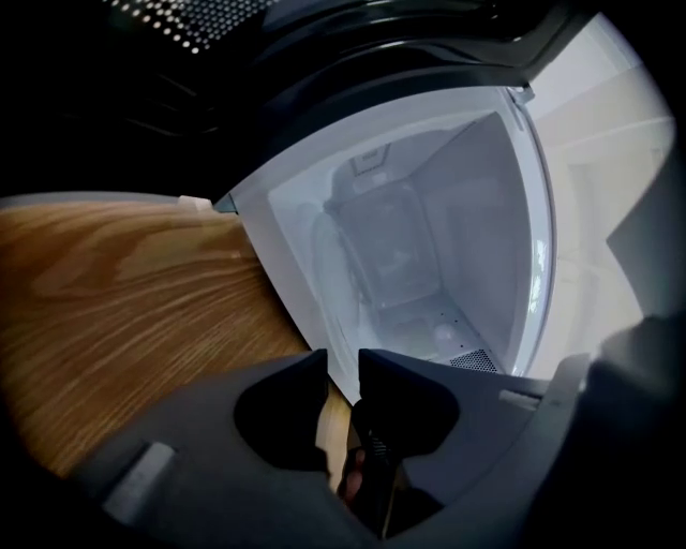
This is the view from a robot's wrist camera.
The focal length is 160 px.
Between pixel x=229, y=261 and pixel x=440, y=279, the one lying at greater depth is pixel x=440, y=279.
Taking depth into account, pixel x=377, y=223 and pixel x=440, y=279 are 194mm apart.
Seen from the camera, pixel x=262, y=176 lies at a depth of 93mm.
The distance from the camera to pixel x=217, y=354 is 80mm.
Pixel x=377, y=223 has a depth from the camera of 345mm.
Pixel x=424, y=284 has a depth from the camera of 364mm.
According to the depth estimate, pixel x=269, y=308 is 140mm from the camera.
